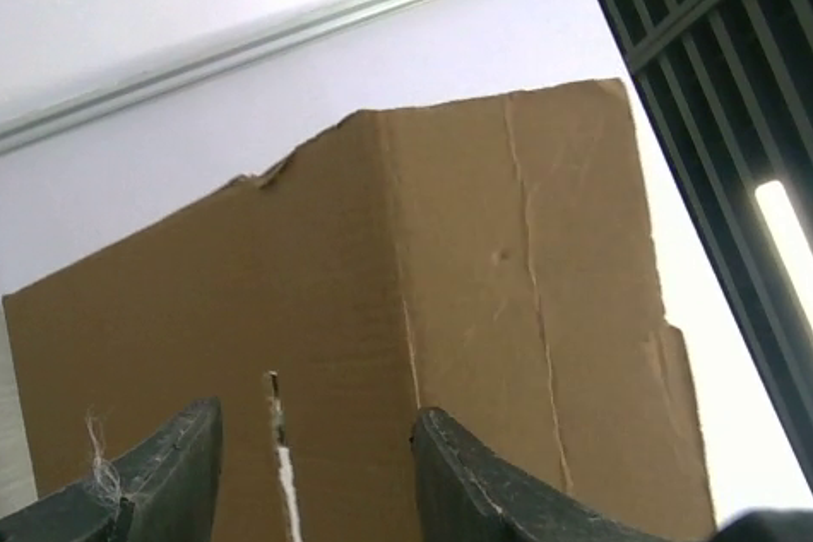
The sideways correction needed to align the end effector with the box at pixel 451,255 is 3cm right.
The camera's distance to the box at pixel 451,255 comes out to 16cm.
